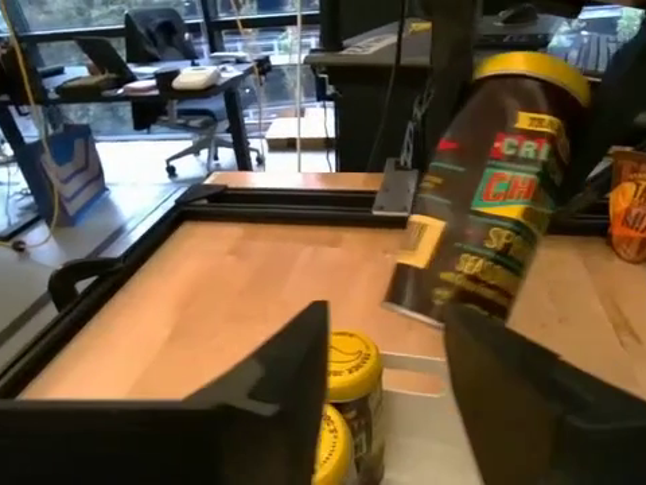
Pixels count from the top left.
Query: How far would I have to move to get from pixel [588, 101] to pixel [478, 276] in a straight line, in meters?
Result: Around 0.081 meters.
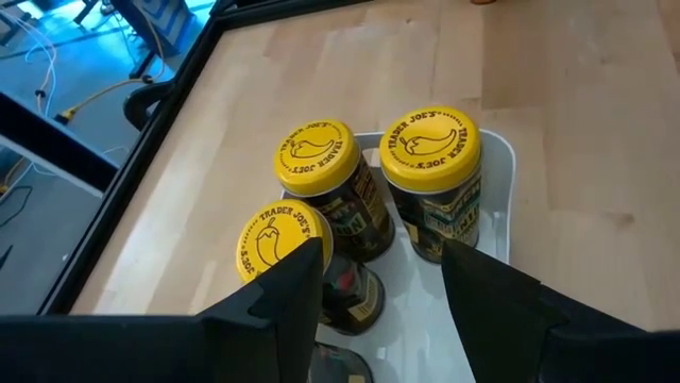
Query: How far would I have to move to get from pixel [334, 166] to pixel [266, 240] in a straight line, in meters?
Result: Around 0.050 meters.
